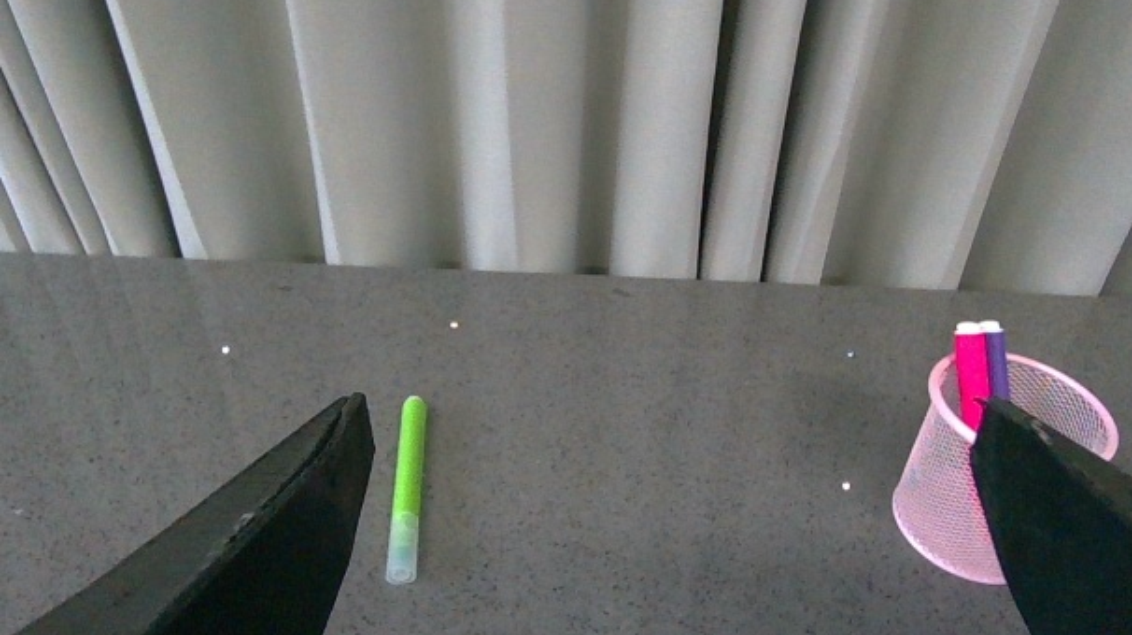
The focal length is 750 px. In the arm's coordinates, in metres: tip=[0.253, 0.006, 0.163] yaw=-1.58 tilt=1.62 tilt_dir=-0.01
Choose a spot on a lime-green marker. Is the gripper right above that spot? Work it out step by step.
Lime-green marker: at (408, 462)
Going straight down, the gripper lands: below the picture
Offset right in the picture ≈ -0.115 m
Offset up in the picture ≈ 0.265 m
Picture right, in the arm's axes = (cos(yaw), sin(yaw)) = (cos(-1.58), sin(-1.58)) = (-0.009, -1.000)
Picture up, in the arm's axes = (-sin(yaw), cos(yaw)) = (1.000, -0.009)
Move = offset right × picture right + offset up × picture up = -0.115 × (-0.009, -1.000) + 0.265 × (1.000, -0.009) = (0.266, 0.113) m
New position = tip + move = (0.253, 0.006) + (0.266, 0.113) = (0.519, 0.119) m
Length of the move = √(0.266² + 0.113²) = 0.289 m
Lined up (within 0.02 m)? 0.289 ≥ 0.02, so no
